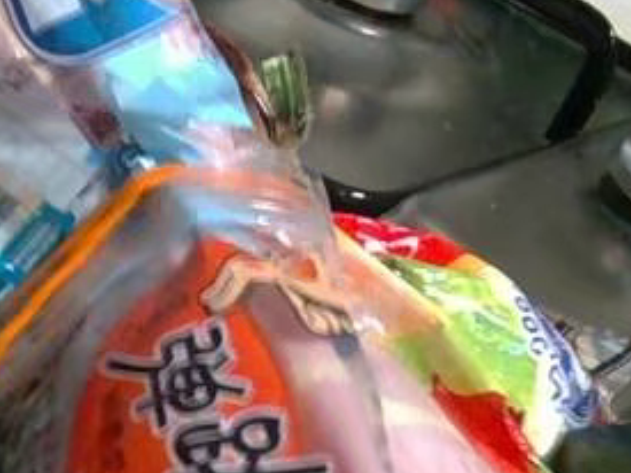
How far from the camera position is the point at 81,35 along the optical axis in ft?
0.292

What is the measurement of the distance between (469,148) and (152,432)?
0.195 m

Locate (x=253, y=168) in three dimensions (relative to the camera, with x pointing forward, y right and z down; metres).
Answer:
(0.094, -0.006, -0.007)

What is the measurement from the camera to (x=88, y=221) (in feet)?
0.290

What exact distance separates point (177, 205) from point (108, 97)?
0.014 metres

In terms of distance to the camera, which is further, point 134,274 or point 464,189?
point 464,189

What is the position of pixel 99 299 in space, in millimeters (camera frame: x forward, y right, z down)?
(82, -19, 6)

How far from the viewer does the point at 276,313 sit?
7.4 cm

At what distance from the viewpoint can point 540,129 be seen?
279 mm

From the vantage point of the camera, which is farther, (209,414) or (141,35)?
(141,35)

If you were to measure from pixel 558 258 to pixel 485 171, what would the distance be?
3.0cm

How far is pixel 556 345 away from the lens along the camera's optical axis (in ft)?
0.350

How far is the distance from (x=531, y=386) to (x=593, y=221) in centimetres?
14.5

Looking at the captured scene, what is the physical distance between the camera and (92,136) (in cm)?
9.0

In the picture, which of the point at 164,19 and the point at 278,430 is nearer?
the point at 278,430

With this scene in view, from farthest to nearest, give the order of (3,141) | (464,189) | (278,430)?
(464,189), (3,141), (278,430)

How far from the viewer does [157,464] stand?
0.065 m

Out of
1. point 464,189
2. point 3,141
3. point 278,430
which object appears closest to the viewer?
point 278,430

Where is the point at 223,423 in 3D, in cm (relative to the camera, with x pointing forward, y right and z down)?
(6.7, -0.7, 1.4)

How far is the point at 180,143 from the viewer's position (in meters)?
0.093

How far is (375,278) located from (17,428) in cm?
3.6

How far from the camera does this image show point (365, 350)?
0.074 metres
